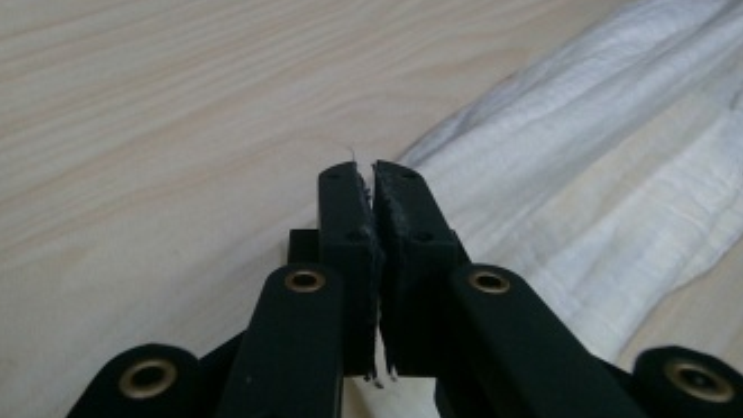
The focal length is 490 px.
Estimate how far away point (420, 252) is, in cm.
7.8
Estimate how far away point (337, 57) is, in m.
0.221
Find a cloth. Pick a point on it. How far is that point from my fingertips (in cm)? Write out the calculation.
Where the fingertips would meet: pixel (365, 205), depth: about 11.4 cm
Cloth: pixel (602, 171), depth: about 19.7 cm
Ahead = object depth - fingertip depth = 19.7 - 11.4 = 8.3 cm
Right of the fingertips: about 10.4 cm
Down from the fingertips: about -0.8 cm
Distance = sqrt(ahead^2 + right^2 + down^2) = sqrt(8.3^2 + 10.4^2 + (-0.8)^2) = 13.3 cm
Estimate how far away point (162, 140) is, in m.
0.185
